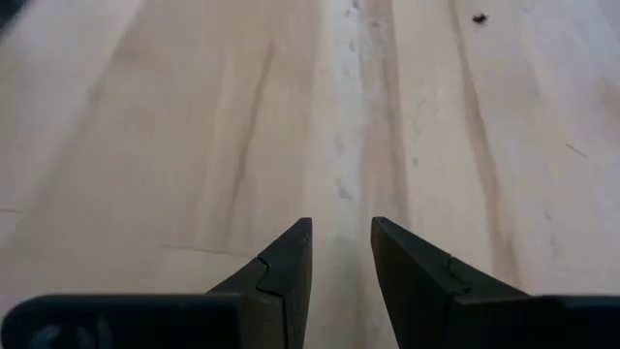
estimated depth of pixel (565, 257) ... 137 millimetres
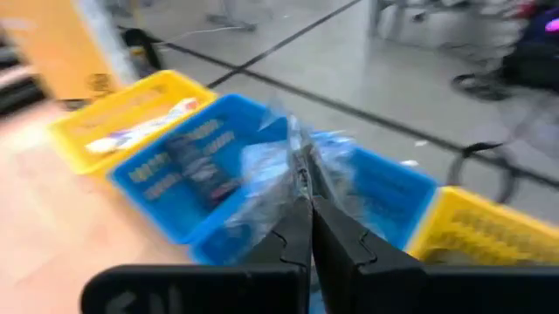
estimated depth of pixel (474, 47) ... 2179 millimetres
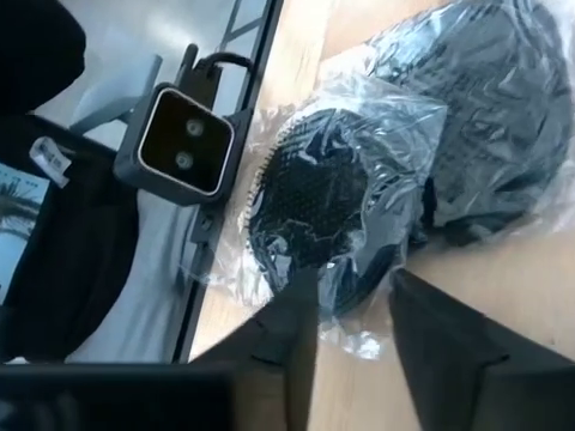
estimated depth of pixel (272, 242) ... 125 millimetres
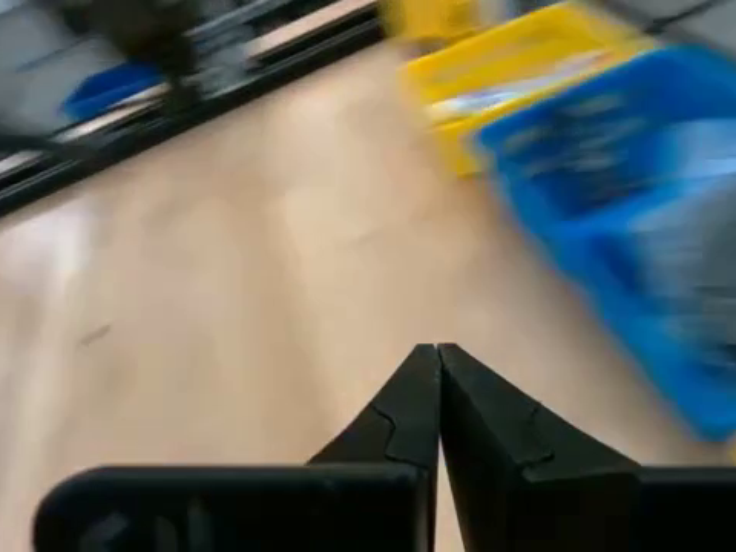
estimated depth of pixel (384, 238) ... 381 millimetres
